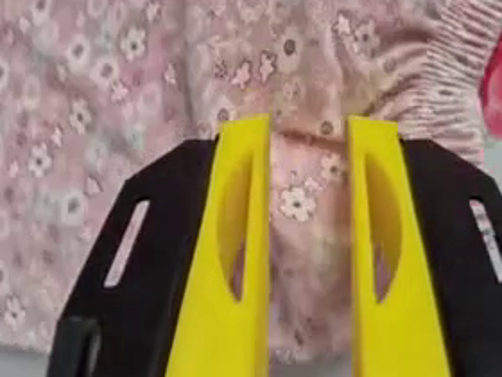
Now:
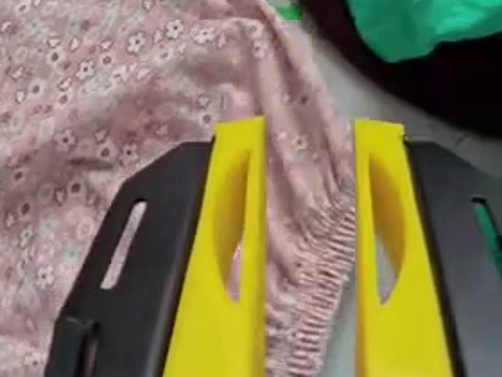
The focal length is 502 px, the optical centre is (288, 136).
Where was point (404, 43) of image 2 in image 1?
out of view
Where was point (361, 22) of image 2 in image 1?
out of view
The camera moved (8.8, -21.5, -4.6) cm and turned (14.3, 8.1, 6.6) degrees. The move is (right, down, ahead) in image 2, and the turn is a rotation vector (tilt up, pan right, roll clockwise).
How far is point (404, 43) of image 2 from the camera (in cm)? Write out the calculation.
Match in image 1: out of view, so can't triangulate
Depth ≈ 29.7 cm
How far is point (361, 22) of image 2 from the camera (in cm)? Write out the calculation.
Match in image 1: out of view, so can't triangulate
Depth ≈ 32.0 cm
